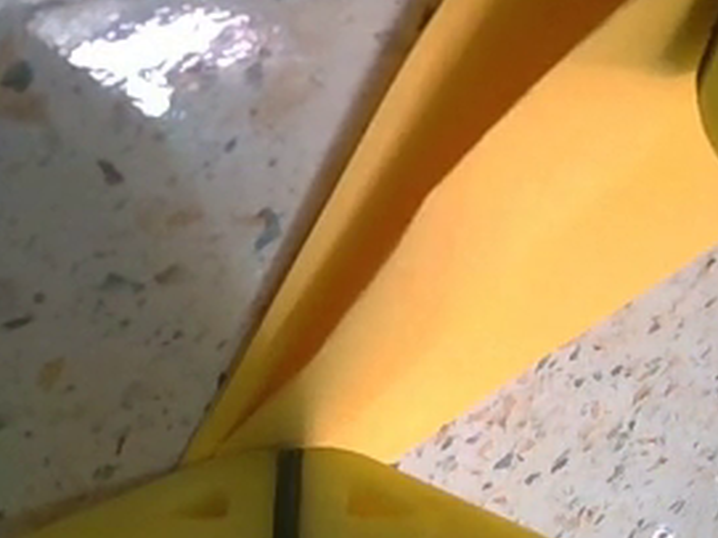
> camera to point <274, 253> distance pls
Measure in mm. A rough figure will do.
82 millimetres, roughly.
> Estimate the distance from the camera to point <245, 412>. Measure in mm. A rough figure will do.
Estimated at 89 millimetres.
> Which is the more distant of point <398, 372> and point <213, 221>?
Point <398, 372> is the farther one.
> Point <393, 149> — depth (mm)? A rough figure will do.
Maybe 82 millimetres.
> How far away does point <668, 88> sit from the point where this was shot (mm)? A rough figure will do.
92 millimetres or so.
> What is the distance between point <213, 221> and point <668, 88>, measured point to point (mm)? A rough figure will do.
Close to 43 millimetres.
